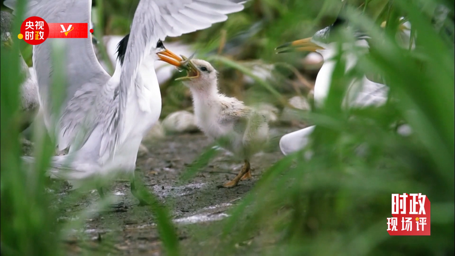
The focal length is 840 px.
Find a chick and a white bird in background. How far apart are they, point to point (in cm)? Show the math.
Chick: at (225, 117), depth ≈ 119.4 cm
White bird in background: at (324, 77), depth ≈ 111.2 cm
Offset in the image plane ≈ 14.1 cm
Depth offset = 119.4 - 111.2 = 8.2 cm
Distance = √(offset in the image plane² + depth offset²) = √(14.1² + 8.2²) = 16.3 cm
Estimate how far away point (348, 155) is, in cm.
88.1
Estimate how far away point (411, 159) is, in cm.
84.9
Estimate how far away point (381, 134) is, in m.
0.854
